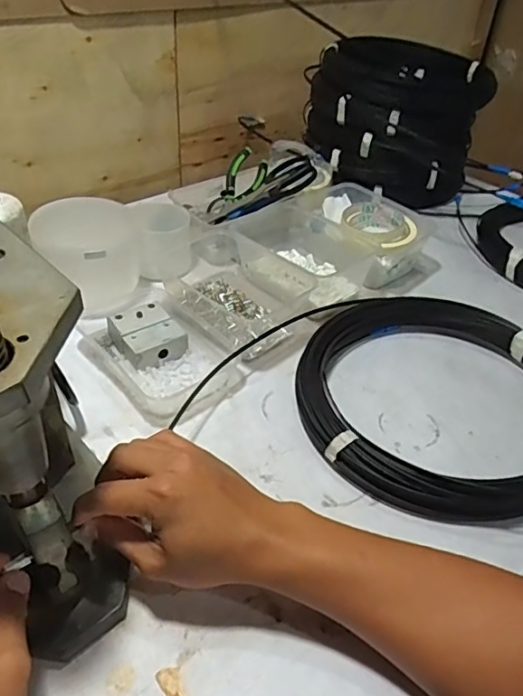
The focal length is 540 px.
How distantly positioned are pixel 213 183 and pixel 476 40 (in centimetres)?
107.6

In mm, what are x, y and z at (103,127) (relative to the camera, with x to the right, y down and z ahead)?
(-267, -373, 913)

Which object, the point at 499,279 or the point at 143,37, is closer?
the point at 499,279

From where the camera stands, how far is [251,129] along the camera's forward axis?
1.14 m

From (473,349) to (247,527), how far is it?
39.7 cm

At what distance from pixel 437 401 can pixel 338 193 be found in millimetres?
384

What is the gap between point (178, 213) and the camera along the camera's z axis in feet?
2.33

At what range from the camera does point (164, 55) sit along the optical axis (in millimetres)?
920

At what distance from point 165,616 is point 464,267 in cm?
62.0

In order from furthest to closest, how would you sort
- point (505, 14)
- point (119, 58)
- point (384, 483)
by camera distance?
point (505, 14) → point (119, 58) → point (384, 483)

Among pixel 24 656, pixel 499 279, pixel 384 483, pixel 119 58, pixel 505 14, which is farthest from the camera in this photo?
pixel 505 14

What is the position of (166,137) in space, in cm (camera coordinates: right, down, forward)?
(-17.6, -39.1, 100.2)

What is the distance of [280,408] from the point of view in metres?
0.55

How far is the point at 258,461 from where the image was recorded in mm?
498

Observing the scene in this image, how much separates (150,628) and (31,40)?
0.78 m

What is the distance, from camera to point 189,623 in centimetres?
38.1

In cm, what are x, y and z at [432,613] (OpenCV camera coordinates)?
(10.1, 15.7, 31.9)

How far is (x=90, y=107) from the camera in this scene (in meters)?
0.88

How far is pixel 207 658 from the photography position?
1.192 feet

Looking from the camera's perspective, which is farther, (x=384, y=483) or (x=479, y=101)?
(x=479, y=101)

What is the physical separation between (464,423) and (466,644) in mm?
263

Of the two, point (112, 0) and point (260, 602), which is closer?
point (260, 602)

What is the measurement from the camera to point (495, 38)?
140.3cm
